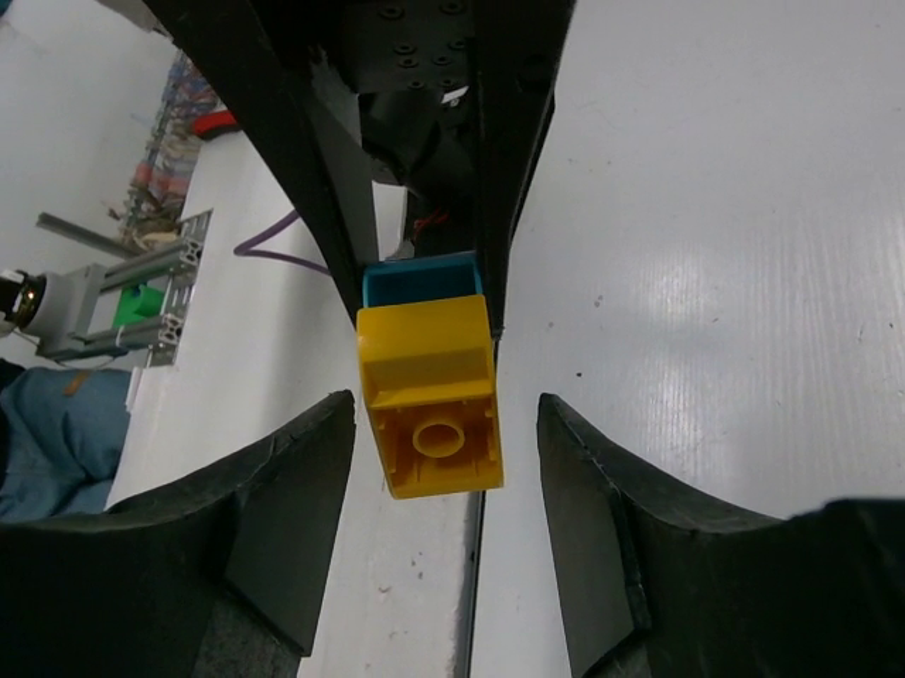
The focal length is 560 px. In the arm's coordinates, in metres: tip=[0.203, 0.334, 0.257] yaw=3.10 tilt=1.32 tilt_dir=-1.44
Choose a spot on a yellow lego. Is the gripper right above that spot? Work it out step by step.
Yellow lego: at (426, 352)
Spot straight below the gripper: (443, 404)
Offset right in the picture ~ 0.011 m (measured in the arm's xy plane; from this camera angle, the point appears left of the landing spot)
Offset up in the picture ~ 0.005 m
Picture right, in the arm's axes = (cos(yaw), sin(yaw)) = (cos(3.10), sin(3.10)) = (-0.999, 0.042)
Picture up, in the arm's axes = (-sin(yaw), cos(yaw)) = (-0.042, -0.999)
Move = offset right * picture right + offset up * picture up = 0.011 * (-0.999, 0.042) + 0.005 * (-0.042, -0.999) = (-0.011, -0.005) m
Goal = tip + move = (0.203, 0.334) + (-0.011, -0.005) = (0.192, 0.329) m
Distance to move = sqrt((-0.011)**2 + (-0.005)**2) = 0.012 m
Lined up (within 0.02 m)? 0.012 < 0.02, so yes
